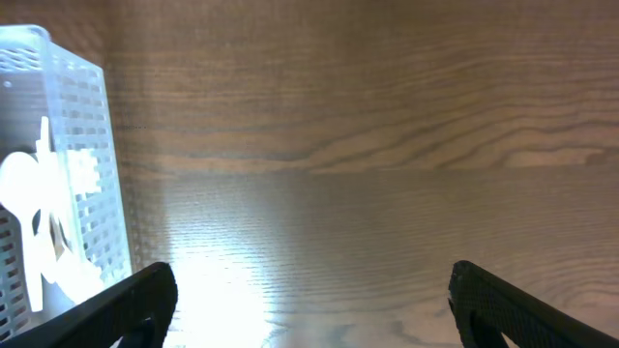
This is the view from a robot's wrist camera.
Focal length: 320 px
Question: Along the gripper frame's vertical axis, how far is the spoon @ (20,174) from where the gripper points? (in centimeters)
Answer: 5.8 cm down.

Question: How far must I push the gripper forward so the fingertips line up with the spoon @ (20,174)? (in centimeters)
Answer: 20.5 cm.

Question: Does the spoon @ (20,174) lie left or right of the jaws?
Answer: Left.

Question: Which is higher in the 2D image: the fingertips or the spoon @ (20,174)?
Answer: The spoon @ (20,174).

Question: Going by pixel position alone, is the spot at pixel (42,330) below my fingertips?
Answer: Yes.

